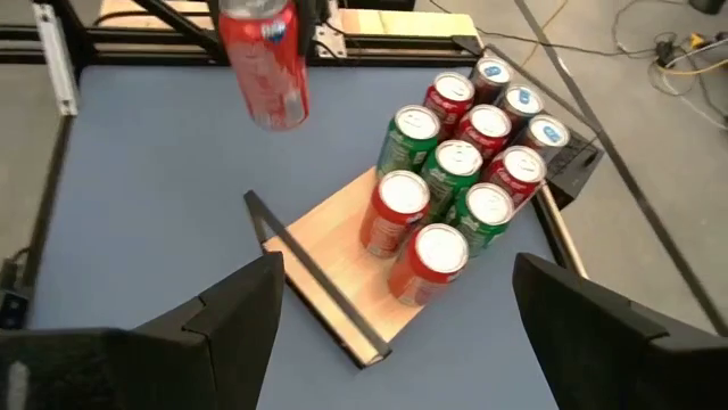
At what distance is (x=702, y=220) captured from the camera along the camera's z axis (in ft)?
6.33

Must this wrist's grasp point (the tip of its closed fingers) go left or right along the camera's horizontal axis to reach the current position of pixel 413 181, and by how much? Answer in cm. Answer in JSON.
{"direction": "right", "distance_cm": 4.0}

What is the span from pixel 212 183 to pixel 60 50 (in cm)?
30.4

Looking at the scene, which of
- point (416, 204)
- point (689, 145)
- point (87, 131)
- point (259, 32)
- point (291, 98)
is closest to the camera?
point (259, 32)

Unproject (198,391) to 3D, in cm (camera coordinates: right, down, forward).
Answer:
(-2.8, 3.1, 6.1)

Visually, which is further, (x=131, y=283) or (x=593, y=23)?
(x=593, y=23)

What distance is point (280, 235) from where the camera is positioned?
1.128ft

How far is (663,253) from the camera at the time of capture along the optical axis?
1779 mm

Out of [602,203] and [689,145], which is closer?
[602,203]

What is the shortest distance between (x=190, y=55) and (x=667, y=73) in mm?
3159

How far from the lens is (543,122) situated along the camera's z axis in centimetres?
47.5

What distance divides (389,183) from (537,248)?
1.067ft

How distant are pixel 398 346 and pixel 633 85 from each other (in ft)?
9.11

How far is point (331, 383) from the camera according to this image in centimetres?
45.0

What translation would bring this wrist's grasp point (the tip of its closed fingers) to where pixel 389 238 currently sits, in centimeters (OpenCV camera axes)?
(1.4, 1.9, 33.1)

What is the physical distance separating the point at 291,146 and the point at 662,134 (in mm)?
2542

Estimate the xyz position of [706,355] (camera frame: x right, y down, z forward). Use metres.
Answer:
(0.048, 0.021, 0.052)

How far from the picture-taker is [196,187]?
1.787 feet

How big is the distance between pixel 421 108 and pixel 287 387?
15.01 inches

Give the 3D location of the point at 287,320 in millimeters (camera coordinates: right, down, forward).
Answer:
(-106, 148, 478)

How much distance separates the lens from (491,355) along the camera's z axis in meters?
0.50

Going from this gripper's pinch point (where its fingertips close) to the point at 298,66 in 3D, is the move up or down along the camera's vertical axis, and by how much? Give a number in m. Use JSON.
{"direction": "up", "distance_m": 0.145}

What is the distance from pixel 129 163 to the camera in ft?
1.79

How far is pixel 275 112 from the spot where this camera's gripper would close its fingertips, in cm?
28.5

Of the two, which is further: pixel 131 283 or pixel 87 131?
pixel 87 131

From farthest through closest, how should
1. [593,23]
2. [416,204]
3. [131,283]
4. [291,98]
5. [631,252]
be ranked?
[593,23]
[631,252]
[131,283]
[416,204]
[291,98]

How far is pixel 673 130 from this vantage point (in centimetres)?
227.1
